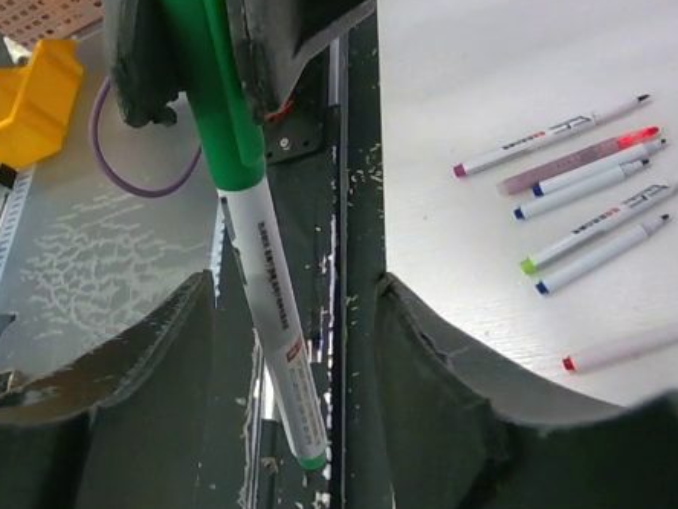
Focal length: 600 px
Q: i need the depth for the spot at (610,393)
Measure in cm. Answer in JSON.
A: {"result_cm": 34.7}
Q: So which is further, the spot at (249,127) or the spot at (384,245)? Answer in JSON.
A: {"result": "spot at (384,245)"}
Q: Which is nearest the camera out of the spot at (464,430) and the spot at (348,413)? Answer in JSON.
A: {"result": "spot at (464,430)"}
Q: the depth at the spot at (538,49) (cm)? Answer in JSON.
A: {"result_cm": 45.9}
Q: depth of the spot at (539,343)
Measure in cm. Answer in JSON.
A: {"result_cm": 37.6}
